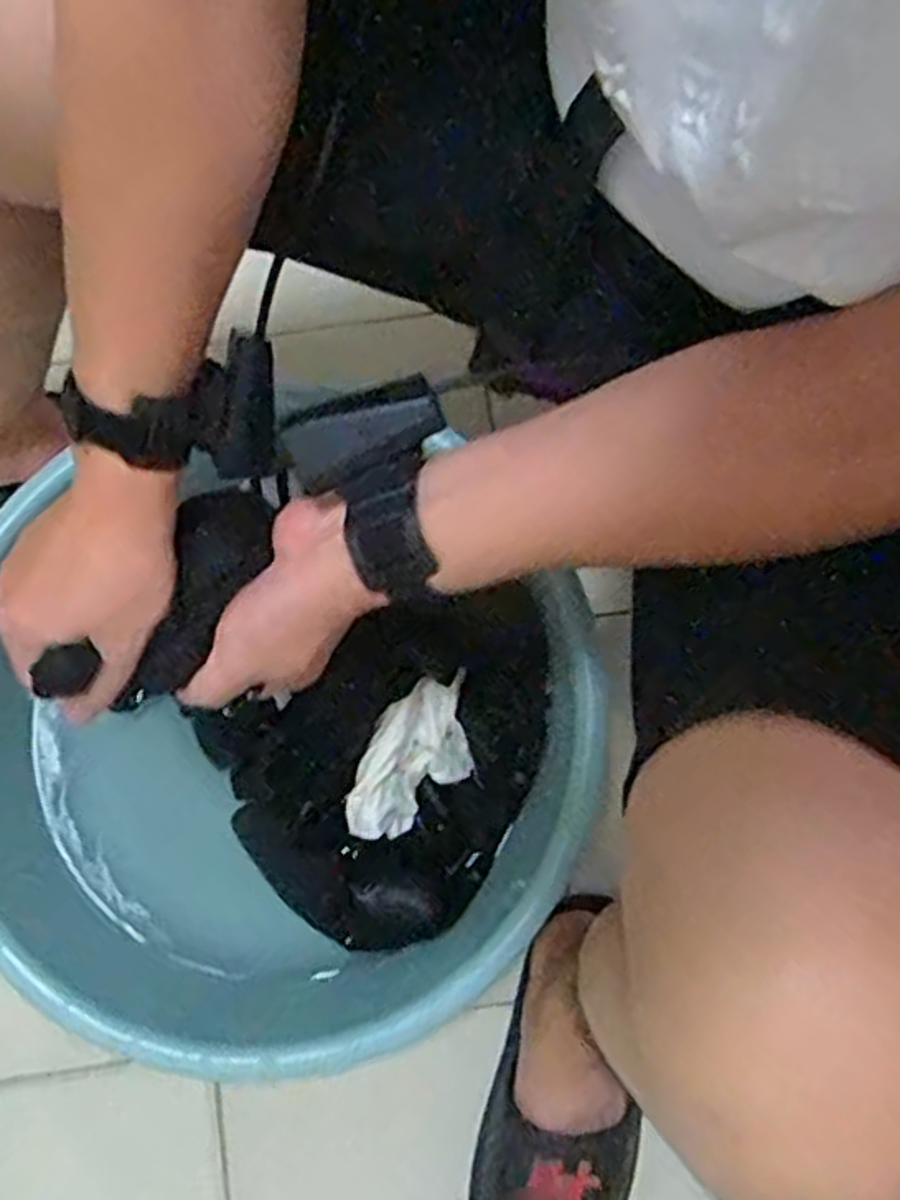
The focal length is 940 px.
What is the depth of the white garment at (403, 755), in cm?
68.3
